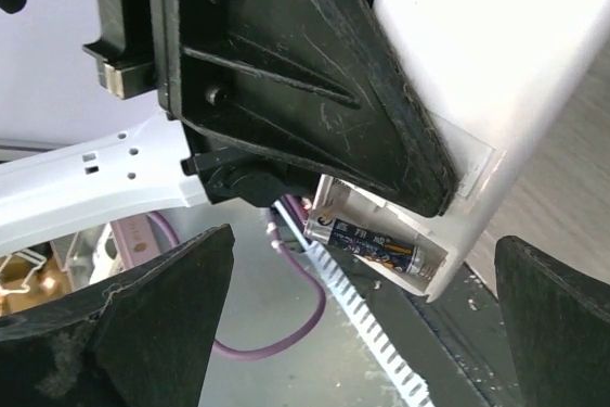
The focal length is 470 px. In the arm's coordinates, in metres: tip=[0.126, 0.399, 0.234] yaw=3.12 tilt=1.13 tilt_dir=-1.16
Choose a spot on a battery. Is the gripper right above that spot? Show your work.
Battery: pixel (373, 245)
Where the gripper would land: (583, 237)
Gap right in the picture: about -0.004 m
Gap up in the picture: about -0.001 m
Picture right, in the arm's axes = (cos(yaw), sin(yaw)) = (cos(3.12), sin(3.12)) = (-1.000, 0.022)
Picture up, in the arm's axes = (-sin(yaw), cos(yaw)) = (-0.022, -1.000)
Move = gap right * picture right + gap up * picture up = -0.004 * (-1.000, 0.022) + (-0.001) * (-0.022, -1.000) = (0.004, 0.001) m
New position = tip + move = (0.126, 0.399) + (0.004, 0.001) = (0.130, 0.400) m
Distance to move = sqrt(0.004^2 + 0.001^2) = 0.004 m
Lined up (within 0.02 m)? 0.004 < 0.02, so yes
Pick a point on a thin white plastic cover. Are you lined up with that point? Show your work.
Thin white plastic cover: pixel (501, 1)
Where the gripper would land: (583, 237)
Gap right in the picture: about 0.059 m, after correcting for the viewing angle (in raw pixels, the point is left of the landing spot)
Gap up in the picture: about 0.053 m
Picture right, in the arm's axes = (cos(yaw), sin(yaw)) = (cos(3.12), sin(3.12)) = (-1.000, 0.022)
Picture up, in the arm's axes = (-sin(yaw), cos(yaw)) = (-0.022, -1.000)
Move = gap right * picture right + gap up * picture up = 0.059 * (-1.000, 0.022) + 0.053 * (-0.022, -1.000) = (-0.060, -0.052) m
New position = tip + move = (0.126, 0.399) + (-0.060, -0.052) = (0.066, 0.347) m
Distance to move = sqrt((-0.060)^2 + (-0.052)^2) = 0.079 m
Lined up (within 0.02 m)? 0.079 >= 0.02, so no
